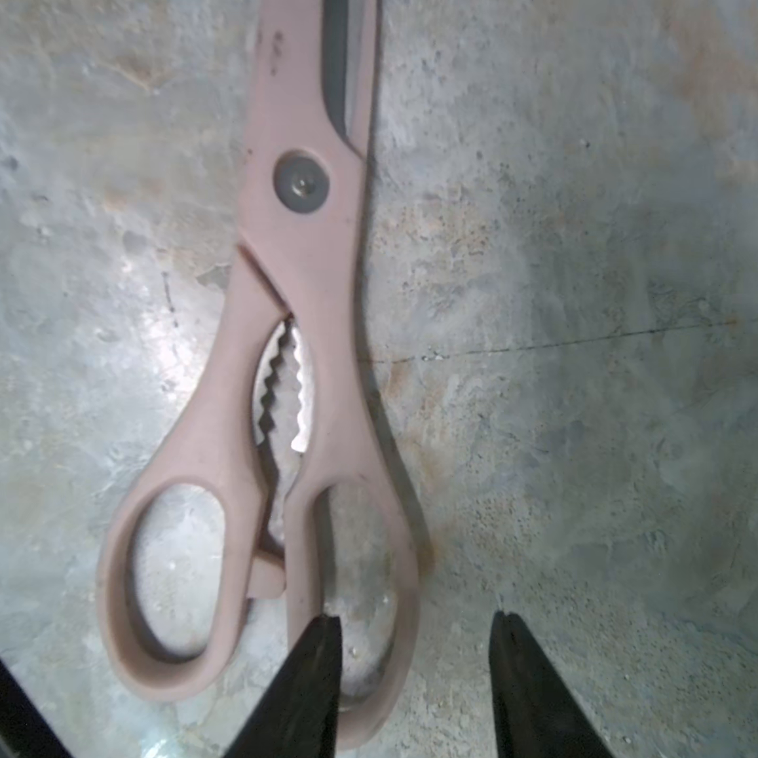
> Relative move from jaws to the pink-handled scissors at 304,287? Measure in cm.
That's 2.4 cm to the left, 6.3 cm up and 3.5 cm forward.
